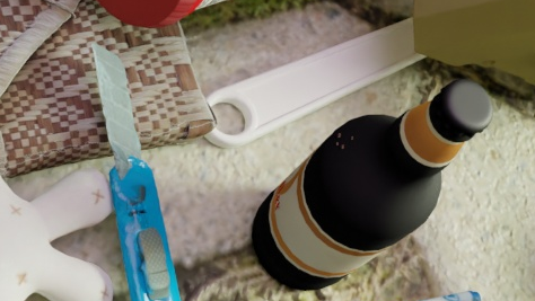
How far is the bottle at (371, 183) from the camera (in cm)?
48.1
